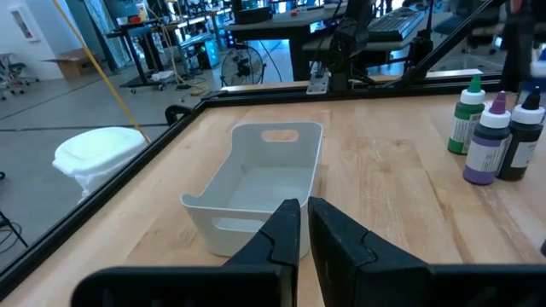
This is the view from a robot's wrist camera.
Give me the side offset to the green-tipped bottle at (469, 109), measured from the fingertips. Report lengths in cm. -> 26 cm right
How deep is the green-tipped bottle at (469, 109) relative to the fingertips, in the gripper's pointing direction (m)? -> 0.29 m
